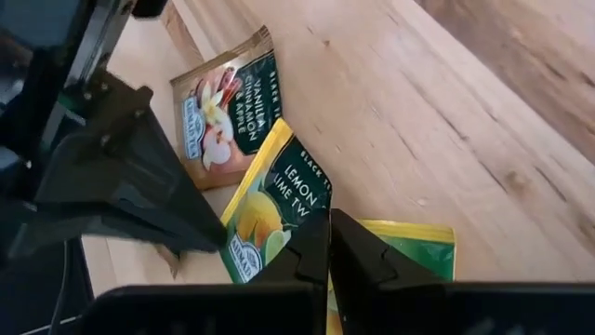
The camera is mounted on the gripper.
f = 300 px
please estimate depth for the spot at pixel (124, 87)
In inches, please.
5.2 in.
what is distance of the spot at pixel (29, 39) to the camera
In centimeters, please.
8.3 cm.
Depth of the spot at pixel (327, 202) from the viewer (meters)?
0.116 m.
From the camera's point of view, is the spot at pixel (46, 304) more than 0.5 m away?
No.
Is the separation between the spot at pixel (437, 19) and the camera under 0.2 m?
Yes.
